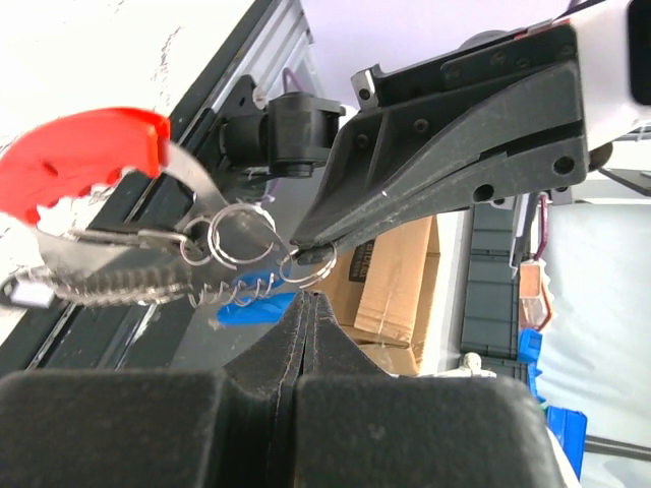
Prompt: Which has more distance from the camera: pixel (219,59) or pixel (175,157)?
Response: pixel (219,59)

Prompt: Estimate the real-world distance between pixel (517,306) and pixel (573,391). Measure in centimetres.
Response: 59.4 cm

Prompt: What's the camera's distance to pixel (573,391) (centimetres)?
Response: 225.2 cm

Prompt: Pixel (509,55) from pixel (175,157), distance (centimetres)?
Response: 13.4 cm

